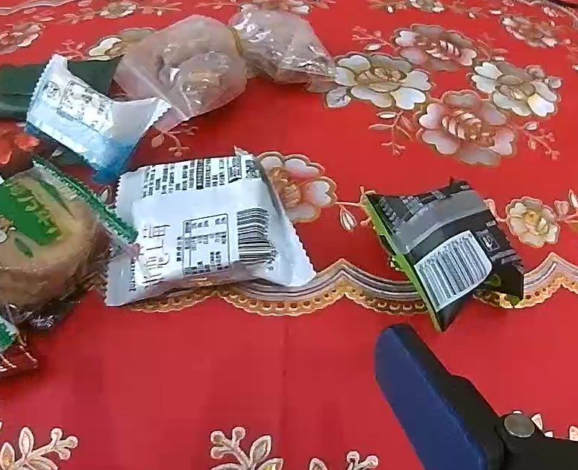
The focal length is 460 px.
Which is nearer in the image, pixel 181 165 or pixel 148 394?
pixel 148 394

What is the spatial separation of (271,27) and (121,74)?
0.09m

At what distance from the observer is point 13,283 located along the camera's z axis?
0.14 meters

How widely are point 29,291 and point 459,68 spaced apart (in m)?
0.27

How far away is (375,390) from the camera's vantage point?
0.16m

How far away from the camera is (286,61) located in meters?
0.22

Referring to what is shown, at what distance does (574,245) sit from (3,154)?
0.28 m

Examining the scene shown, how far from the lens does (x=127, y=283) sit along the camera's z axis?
0.547 ft

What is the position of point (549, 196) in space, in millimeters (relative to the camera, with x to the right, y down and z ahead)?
(135, -16, 208)

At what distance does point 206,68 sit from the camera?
0.20 m

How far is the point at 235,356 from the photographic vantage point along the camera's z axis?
0.529 ft

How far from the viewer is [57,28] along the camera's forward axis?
28.8cm

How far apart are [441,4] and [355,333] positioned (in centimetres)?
27.4

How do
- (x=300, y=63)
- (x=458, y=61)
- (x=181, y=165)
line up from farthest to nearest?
(x=458, y=61) > (x=300, y=63) > (x=181, y=165)

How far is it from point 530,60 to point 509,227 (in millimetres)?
156

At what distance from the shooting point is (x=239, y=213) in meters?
0.17

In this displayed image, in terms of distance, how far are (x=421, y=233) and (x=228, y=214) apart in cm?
7.2

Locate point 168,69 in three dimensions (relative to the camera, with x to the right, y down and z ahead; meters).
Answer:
(-0.056, -0.080, 0.205)

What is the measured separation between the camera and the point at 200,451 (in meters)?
0.14

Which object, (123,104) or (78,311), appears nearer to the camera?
(78,311)

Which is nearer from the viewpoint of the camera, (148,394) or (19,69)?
(148,394)

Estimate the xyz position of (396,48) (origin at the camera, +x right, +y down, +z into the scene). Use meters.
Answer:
(0.073, -0.116, 0.273)

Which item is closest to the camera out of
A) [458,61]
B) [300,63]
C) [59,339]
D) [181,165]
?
[59,339]
